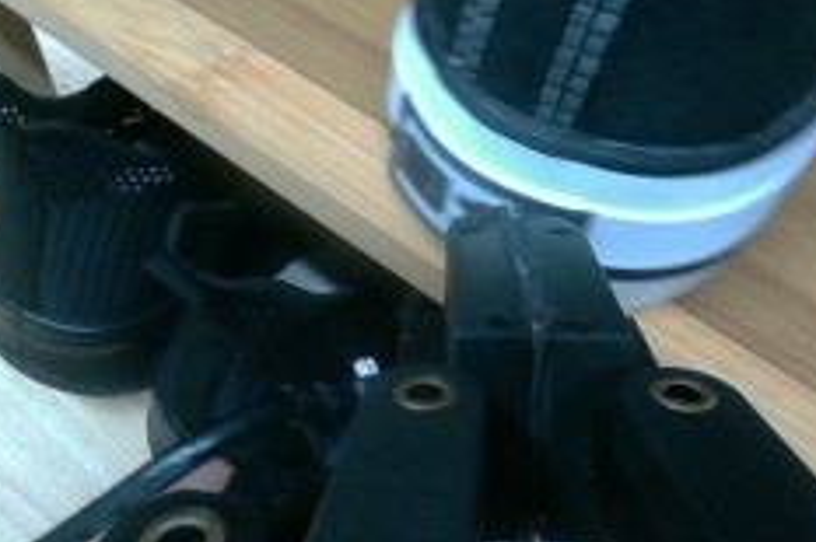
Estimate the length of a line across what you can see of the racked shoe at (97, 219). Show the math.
True size ~ 10.9 cm
Edge pixels: (80, 93), (122, 388)
Apparent size = sqrt((122 - 80)**2 + (388 - 93)**2) = 298 px
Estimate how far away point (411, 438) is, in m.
0.068
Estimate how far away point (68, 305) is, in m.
0.258
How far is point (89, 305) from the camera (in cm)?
25.8
